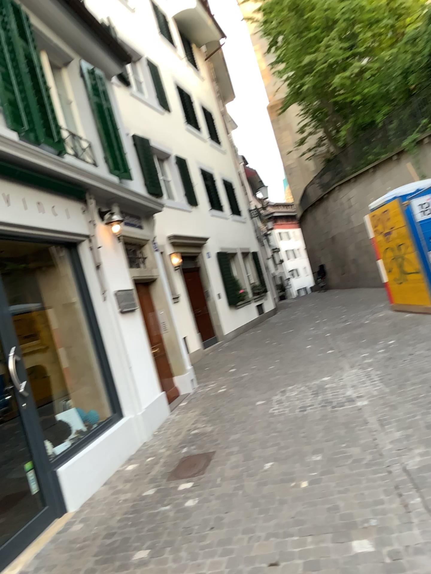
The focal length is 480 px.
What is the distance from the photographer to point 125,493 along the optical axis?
3.97 metres

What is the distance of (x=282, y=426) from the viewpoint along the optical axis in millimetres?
4598

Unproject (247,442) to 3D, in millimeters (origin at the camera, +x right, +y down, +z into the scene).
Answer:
(284, 1449, 4426)

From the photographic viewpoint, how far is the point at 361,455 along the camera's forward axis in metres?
3.50

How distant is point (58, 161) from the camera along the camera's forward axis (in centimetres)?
469

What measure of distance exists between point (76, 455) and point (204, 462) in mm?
1143

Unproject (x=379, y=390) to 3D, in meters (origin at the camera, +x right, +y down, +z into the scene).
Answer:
(1.68, 1.08, 4.92)

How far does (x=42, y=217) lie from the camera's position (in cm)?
455

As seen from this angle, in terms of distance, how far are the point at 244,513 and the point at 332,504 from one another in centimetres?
57

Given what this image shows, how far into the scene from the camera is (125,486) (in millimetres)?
4117

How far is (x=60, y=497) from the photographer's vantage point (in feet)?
12.6

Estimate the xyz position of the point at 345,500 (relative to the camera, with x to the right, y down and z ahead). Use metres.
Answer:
(0.79, 1.32, 2.93)

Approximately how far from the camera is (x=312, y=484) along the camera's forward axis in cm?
325

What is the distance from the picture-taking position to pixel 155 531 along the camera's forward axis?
3.18 meters
